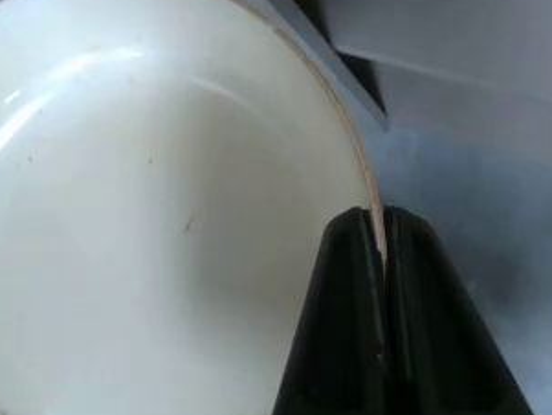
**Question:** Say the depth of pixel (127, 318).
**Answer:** 7.0 in

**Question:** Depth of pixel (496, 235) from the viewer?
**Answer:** 34.0 in

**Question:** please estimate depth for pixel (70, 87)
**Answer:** 7.2 in

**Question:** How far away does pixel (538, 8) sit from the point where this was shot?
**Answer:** 20.5 in

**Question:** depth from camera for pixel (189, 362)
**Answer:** 6.7 in

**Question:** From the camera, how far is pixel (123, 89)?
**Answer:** 7.0 in

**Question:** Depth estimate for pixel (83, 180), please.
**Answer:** 7.3 in

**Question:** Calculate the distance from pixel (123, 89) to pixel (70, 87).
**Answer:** 0.6 in

